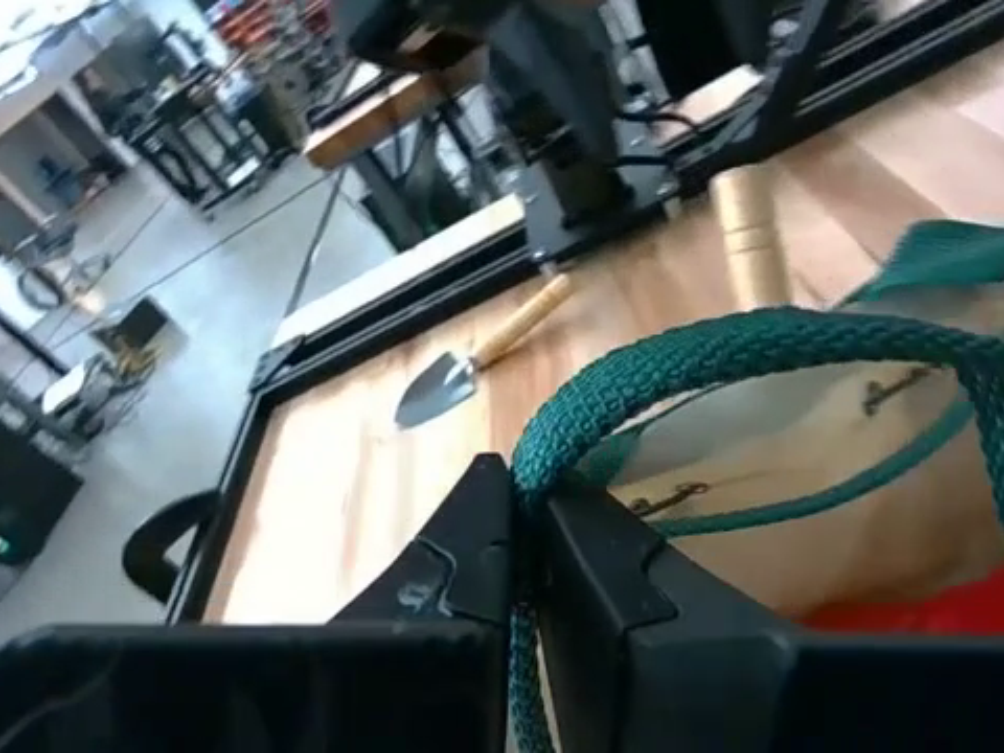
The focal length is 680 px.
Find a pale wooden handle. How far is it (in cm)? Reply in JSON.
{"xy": [551, 295], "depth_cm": 51.9}
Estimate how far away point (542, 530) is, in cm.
8.8
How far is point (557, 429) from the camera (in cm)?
9.1
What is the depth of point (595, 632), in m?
0.068
